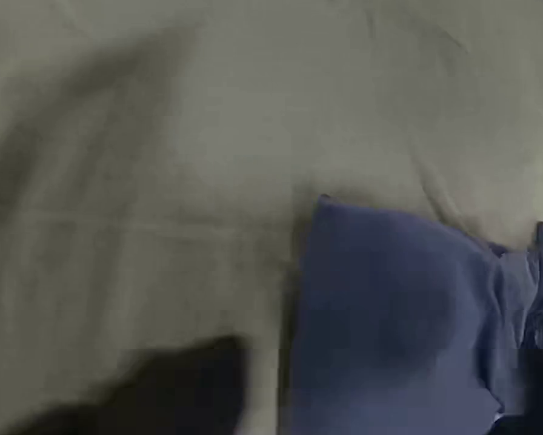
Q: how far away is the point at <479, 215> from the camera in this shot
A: It's 0.211 m away.
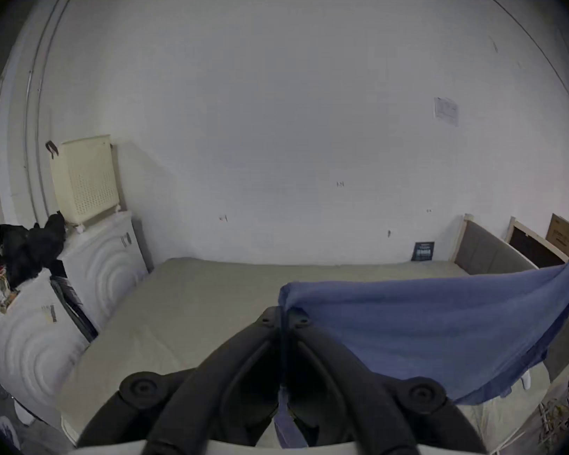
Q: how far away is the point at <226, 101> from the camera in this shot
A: It's 0.842 m away.
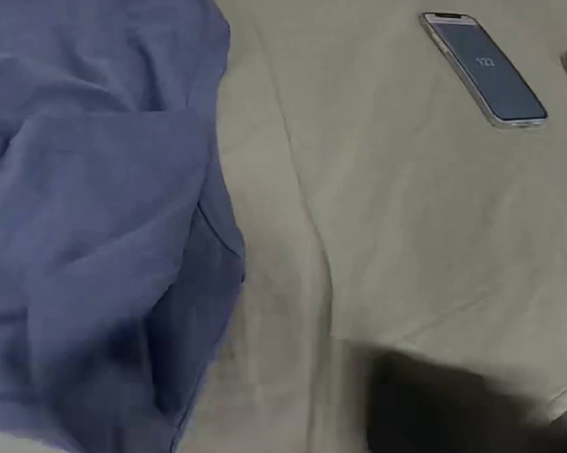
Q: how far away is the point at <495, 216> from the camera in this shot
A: It's 0.266 m away.
